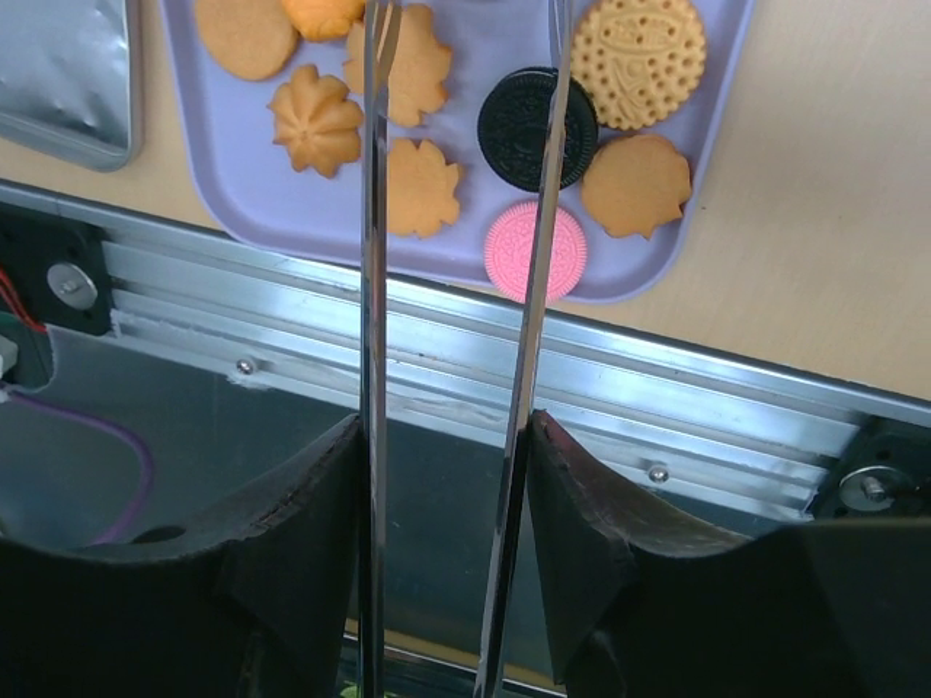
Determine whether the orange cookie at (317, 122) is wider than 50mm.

no

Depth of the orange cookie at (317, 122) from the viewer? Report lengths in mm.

237mm

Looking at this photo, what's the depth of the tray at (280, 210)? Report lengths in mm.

274mm

